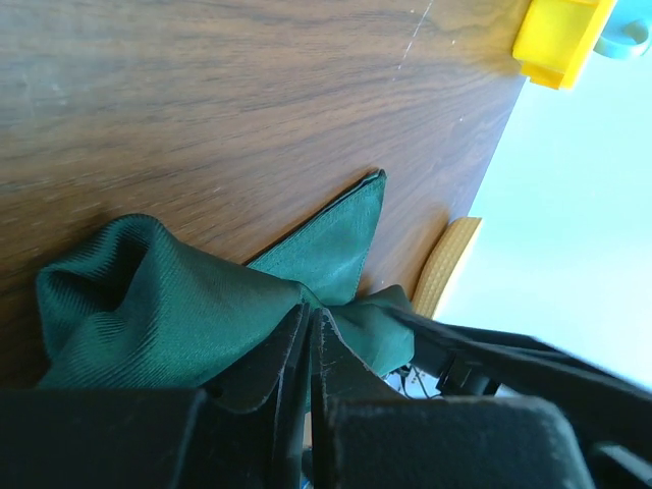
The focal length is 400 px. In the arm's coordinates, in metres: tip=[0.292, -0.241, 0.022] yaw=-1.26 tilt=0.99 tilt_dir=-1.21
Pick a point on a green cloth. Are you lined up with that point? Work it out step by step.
Green cloth: at (146, 311)
Where the gripper would land, going straight down: (275, 293)
Gap right in the picture ≈ -0.050 m
Gap up in the picture ≈ 0.058 m, ignoring height (the point only appears below the landing spot because of the viewpoint)
Picture right, in the arm's axes = (cos(yaw), sin(yaw)) = (cos(-1.26), sin(-1.26)) = (0.306, -0.952)
Picture up, in the arm's axes = (-sin(yaw), cos(yaw)) = (0.952, 0.306)
Move = gap right × picture right + gap up × picture up = -0.050 × (0.306, -0.952) + 0.058 × (0.952, 0.306) = (0.040, 0.065) m
Target = tip + move = (0.292, -0.241) + (0.040, 0.065) = (0.332, -0.176) m
Length of the move = √(0.040² + 0.065²) = 0.076 m
Lined up (within 0.02 m)? 0.076 ≥ 0.02, so no
